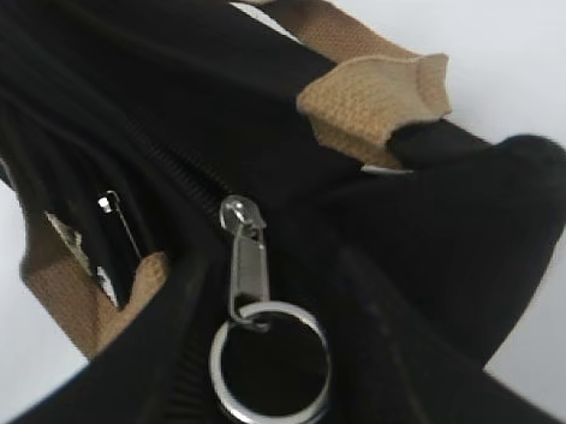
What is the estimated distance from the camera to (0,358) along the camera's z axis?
1.003 feet

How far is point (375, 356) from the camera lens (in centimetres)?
9.0

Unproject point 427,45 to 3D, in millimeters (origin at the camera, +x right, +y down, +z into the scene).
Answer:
(76, -88, 305)

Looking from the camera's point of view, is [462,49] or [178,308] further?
[462,49]

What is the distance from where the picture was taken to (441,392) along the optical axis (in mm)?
75

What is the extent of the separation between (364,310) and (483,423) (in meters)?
0.031

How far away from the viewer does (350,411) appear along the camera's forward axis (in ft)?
0.351

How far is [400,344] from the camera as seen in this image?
0.284 feet

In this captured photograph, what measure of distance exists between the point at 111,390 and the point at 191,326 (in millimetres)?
20

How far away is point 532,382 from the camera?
0.243 metres

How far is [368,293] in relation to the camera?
101 mm

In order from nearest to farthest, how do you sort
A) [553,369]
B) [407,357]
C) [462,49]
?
[407,357], [553,369], [462,49]

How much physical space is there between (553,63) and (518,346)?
0.136 meters

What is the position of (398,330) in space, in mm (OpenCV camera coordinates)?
(17, 18, 90)

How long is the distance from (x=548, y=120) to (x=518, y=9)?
0.213ft

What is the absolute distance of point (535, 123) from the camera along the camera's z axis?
275 millimetres

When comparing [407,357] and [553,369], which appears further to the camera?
[553,369]

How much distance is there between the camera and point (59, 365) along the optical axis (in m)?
0.298

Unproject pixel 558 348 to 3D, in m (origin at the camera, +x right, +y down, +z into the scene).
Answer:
(0.112, 0.055, 0.245)

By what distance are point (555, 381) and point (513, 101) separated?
4.97 inches

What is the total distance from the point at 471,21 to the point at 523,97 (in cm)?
5.2

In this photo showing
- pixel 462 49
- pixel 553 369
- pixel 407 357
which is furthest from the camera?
pixel 462 49

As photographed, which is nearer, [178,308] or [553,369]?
[178,308]
